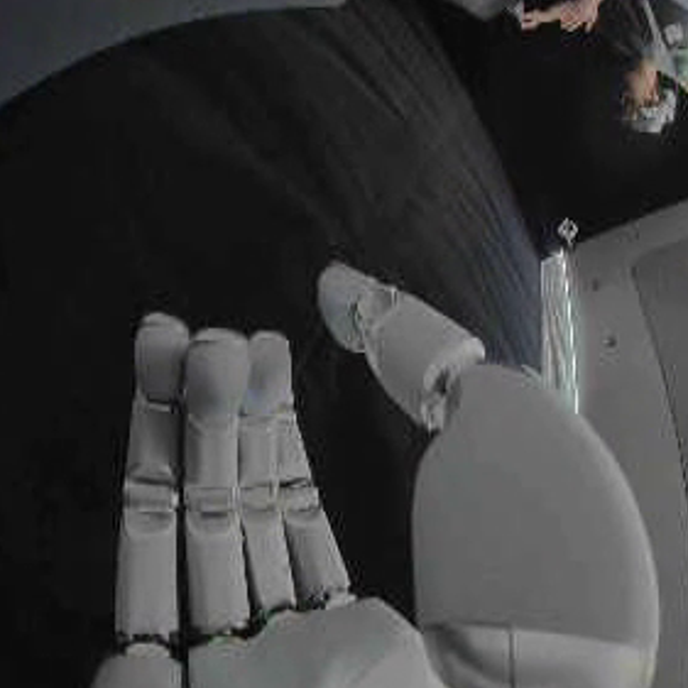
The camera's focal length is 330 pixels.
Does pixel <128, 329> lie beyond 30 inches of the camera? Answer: nope
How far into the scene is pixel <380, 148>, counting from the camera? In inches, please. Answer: About 39.0 inches.
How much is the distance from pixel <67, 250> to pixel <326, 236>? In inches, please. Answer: It's about 20.8 inches.
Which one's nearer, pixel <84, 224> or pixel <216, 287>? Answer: Pixel <84, 224> is the nearer one.
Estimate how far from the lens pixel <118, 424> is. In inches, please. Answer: I'd estimate 15.8 inches.
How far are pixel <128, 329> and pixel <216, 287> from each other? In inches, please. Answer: Roughly 6.5 inches.
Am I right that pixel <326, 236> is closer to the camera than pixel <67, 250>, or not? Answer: nope
